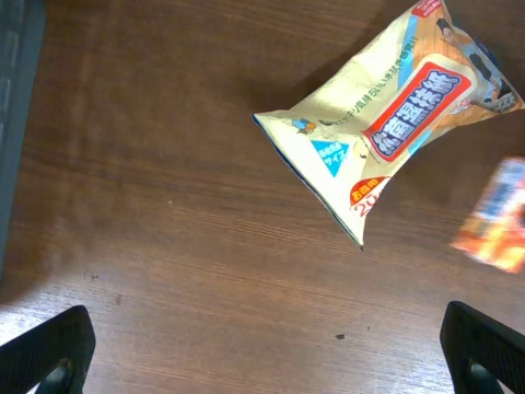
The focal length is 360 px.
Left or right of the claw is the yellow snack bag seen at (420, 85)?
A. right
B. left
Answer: A
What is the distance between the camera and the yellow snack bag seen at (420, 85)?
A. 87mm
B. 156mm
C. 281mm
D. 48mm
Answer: C
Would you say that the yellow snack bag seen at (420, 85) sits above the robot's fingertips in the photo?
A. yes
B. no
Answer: A
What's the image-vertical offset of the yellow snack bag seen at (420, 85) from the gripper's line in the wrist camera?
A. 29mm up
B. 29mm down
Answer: A
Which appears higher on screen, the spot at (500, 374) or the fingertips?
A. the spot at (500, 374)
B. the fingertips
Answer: B
